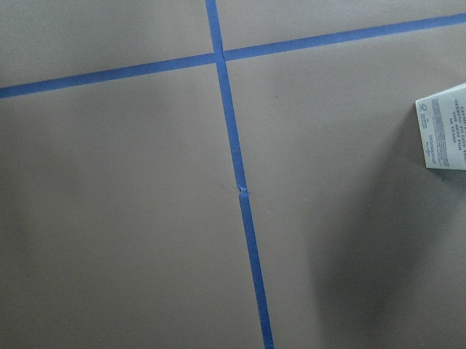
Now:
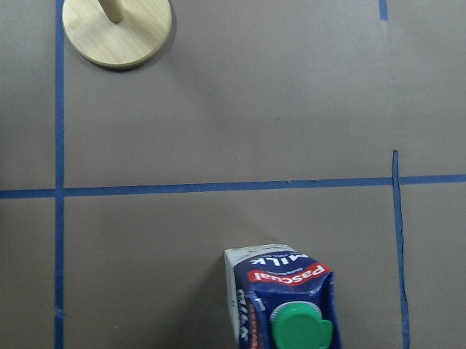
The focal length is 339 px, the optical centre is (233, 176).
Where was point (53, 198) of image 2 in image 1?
[214, 64]
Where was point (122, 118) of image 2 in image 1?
out of view
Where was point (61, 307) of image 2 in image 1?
[244, 186]
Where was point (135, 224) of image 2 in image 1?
[310, 83]
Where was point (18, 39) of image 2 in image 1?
out of view
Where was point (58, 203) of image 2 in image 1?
[220, 70]
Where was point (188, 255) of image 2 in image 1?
[375, 111]
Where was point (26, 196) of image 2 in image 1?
[183, 66]
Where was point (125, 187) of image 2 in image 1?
[294, 40]
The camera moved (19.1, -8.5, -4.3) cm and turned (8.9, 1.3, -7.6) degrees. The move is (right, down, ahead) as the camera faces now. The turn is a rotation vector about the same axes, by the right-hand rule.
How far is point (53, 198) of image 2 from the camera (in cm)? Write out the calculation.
In image 1: (214, 64)
Lens distortion: small
With the camera's turn undone = (214, 64) rotated by (-8.9, -1.3, 7.6) degrees = (218, 118)
Parallax in x = 218 - 53 = 165 px
Pixels from centre = 218 - 233 = -15 px
Depth = (focal length * move right - pixels from centre * move ahead) / parallax = (339 * 19.1 - (-15) * (-4.3)) / 165 = (6474.9 - 64.5) / 165 = 6410.4 / 165 = 38.9 cm
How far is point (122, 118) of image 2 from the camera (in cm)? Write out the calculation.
In image 1: out of view, so can't triangulate
Depth ~ 40.0 cm
